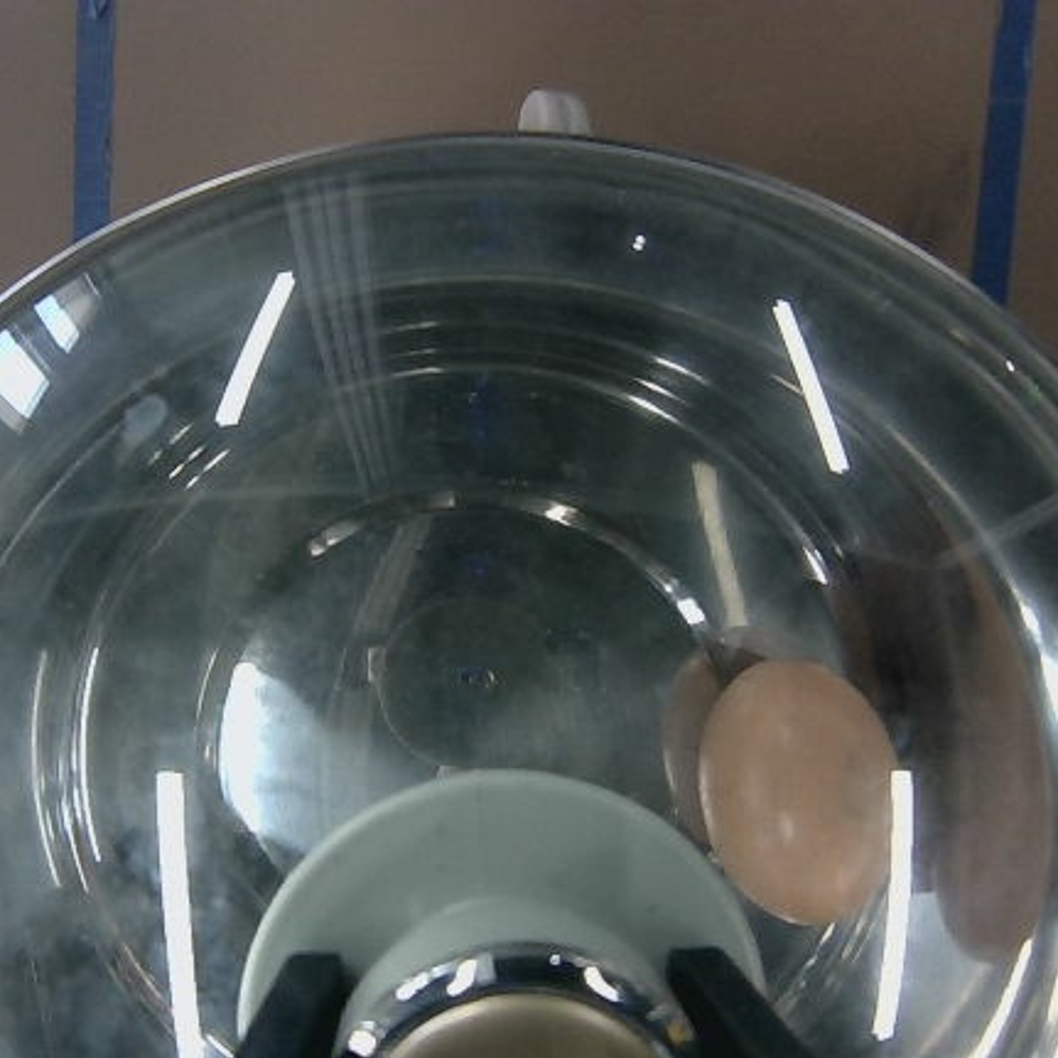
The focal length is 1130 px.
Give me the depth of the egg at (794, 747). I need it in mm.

242

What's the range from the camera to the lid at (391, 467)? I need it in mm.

245

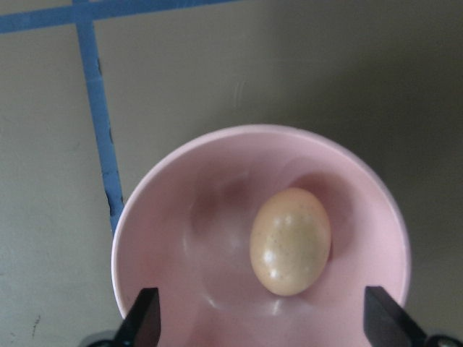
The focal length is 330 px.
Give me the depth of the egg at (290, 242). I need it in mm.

170

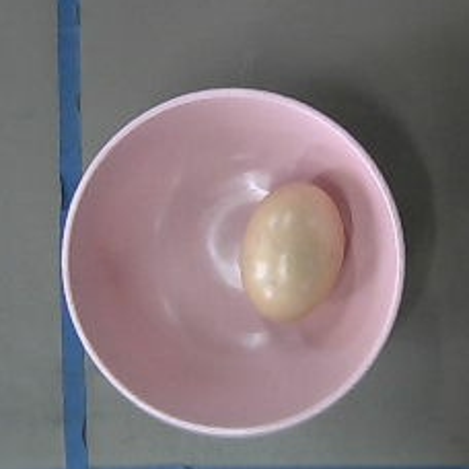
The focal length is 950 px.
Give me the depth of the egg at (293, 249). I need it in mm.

391

